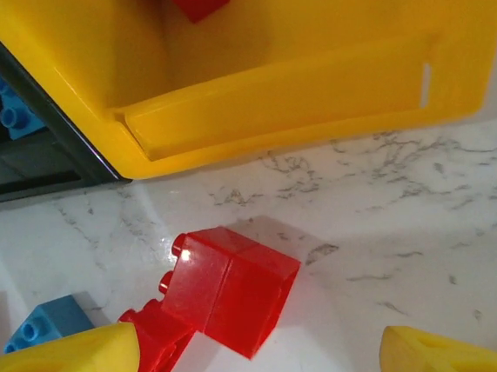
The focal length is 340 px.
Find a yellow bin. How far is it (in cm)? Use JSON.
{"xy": [169, 112], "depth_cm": 10.6}
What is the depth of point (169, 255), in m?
0.160
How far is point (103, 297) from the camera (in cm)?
17.2
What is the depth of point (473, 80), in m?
0.088
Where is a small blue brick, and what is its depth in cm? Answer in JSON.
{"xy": [59, 318], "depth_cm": 16.3}
